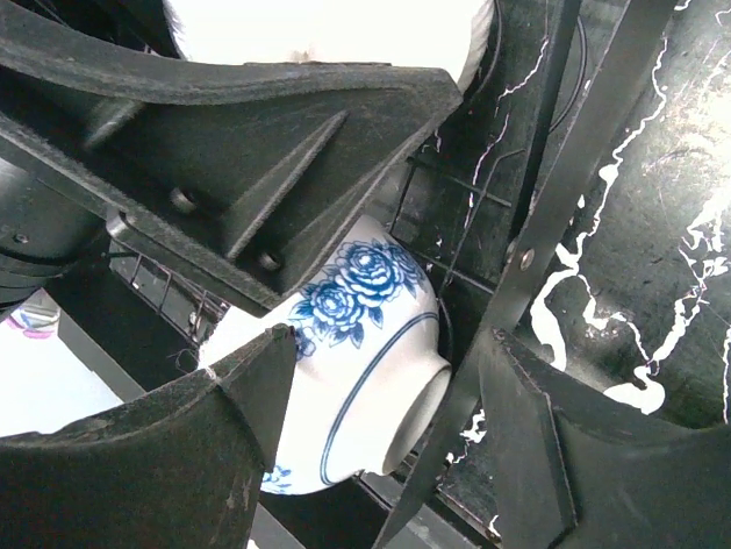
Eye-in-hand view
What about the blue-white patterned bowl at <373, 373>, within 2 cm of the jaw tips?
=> no
